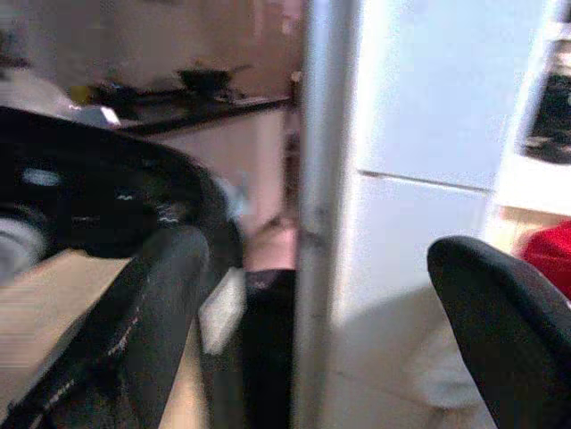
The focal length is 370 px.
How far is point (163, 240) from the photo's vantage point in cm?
8.7

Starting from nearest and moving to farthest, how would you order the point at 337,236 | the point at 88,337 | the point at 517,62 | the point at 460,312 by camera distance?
the point at 88,337
the point at 460,312
the point at 517,62
the point at 337,236

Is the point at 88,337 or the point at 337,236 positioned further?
the point at 337,236

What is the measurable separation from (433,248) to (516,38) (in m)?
0.279

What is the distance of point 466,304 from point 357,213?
12.22 inches

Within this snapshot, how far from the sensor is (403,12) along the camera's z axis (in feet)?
1.020

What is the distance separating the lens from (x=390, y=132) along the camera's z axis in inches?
13.81

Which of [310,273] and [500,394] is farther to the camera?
[310,273]

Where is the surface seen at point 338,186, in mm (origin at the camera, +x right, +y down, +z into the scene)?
(53, -29, 384)

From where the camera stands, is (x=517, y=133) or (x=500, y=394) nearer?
(x=500, y=394)

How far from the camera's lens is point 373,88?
33.9 centimetres

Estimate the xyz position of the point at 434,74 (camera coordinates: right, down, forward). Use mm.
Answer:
(129, -122, 319)

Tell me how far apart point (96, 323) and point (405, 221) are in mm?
355

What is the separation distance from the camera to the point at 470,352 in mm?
82

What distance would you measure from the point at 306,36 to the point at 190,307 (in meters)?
0.319

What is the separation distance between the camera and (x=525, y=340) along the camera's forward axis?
2.58 inches

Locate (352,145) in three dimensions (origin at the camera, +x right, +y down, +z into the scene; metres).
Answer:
(0.064, -0.068, 0.365)

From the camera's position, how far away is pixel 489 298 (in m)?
0.076

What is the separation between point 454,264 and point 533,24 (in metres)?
0.294

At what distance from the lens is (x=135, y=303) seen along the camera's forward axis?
0.212 ft

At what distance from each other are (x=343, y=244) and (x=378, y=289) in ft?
0.222

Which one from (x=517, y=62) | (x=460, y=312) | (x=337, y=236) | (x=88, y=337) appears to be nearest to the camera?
(x=88, y=337)

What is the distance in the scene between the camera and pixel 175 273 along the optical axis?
0.080 metres
